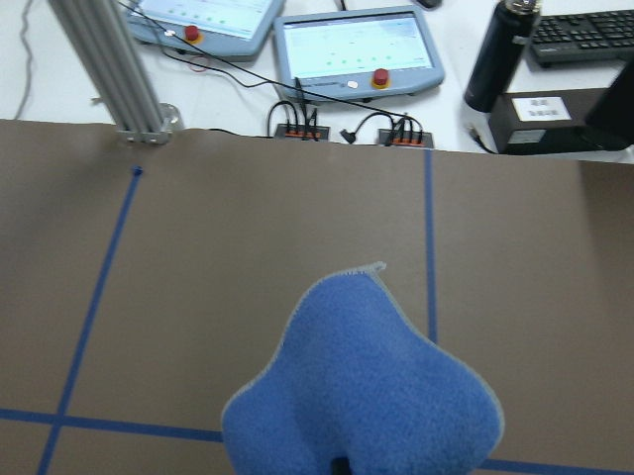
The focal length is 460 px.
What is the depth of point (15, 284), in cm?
55.4
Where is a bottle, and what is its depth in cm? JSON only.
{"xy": [516, 17], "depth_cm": 67.0}
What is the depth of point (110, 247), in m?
0.577
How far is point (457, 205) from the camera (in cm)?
61.0
